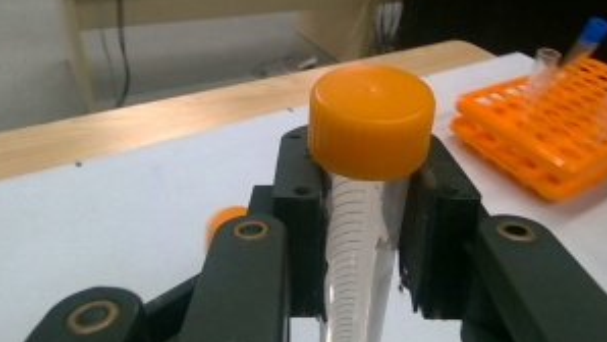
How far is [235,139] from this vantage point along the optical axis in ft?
1.32

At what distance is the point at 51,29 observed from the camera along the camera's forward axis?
216.6cm

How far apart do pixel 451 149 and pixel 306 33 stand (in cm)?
199.5

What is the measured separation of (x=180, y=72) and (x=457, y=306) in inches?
75.54

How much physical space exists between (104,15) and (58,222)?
1.28 m

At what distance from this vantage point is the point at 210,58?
2.00 meters

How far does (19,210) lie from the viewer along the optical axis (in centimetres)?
31.0

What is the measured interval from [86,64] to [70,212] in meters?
1.35

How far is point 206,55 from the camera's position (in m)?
2.02

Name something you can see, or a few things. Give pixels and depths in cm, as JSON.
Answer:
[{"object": "tube", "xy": [357, 249], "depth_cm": 9.0}]

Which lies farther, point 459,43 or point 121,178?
point 459,43

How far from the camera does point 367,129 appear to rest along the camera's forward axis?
0.08 m

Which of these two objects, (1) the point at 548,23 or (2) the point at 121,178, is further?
(1) the point at 548,23

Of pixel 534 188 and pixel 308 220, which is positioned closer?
pixel 308 220

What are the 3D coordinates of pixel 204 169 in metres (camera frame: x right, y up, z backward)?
(-0.080, 0.001, -0.363)

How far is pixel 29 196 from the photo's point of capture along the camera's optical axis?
12.64 inches

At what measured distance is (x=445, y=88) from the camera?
52.1cm

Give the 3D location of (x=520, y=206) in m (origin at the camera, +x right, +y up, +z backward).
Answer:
(0.180, -0.029, -0.363)
